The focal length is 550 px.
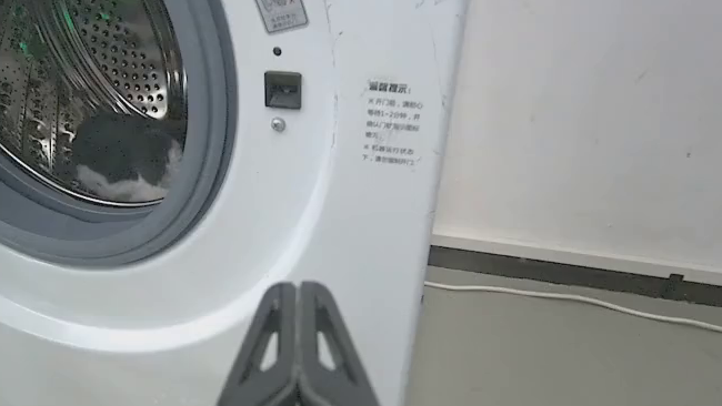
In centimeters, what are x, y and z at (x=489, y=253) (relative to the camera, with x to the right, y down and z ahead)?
(21.6, 8.8, 96.6)

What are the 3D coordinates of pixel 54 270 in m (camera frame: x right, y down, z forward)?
(-0.272, 0.058, 0.447)

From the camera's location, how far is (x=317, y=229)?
13.82 inches

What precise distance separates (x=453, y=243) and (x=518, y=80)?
0.29 m

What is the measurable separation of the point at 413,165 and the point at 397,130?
2.3cm

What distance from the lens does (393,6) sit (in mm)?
283

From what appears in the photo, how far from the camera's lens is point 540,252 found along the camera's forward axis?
944 millimetres

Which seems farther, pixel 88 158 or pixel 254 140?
pixel 88 158

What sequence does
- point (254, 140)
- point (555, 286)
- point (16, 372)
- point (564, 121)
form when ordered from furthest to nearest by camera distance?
point (555, 286)
point (564, 121)
point (16, 372)
point (254, 140)

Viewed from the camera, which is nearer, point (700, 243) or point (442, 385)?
point (442, 385)

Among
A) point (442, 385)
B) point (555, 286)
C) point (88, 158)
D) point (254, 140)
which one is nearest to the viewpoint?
point (254, 140)

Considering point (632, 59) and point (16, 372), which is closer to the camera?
point (16, 372)

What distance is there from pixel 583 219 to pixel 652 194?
0.320 ft

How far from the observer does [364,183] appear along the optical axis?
0.33 meters

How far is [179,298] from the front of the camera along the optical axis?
432mm

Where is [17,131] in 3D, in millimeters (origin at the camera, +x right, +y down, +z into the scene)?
(-355, -77, 529)

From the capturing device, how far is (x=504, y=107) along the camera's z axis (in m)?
0.86

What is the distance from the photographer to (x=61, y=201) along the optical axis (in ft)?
1.65

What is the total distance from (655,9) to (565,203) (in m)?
0.29

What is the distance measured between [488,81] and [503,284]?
0.34 meters

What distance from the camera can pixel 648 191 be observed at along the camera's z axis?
869mm

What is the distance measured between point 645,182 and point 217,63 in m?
0.73

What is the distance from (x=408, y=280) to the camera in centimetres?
35.7
